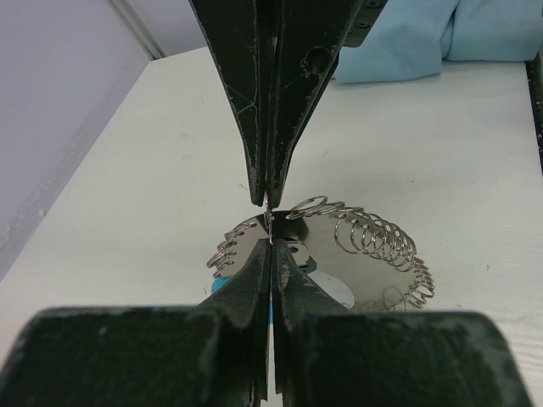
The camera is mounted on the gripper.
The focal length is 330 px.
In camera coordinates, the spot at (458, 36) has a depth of 0.367 m.
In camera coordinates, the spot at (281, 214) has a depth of 0.163 m.
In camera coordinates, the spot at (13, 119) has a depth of 0.553 m.
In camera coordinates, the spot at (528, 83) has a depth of 0.345 m.
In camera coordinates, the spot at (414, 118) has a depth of 0.378 m.
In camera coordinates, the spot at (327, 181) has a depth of 0.374 m.
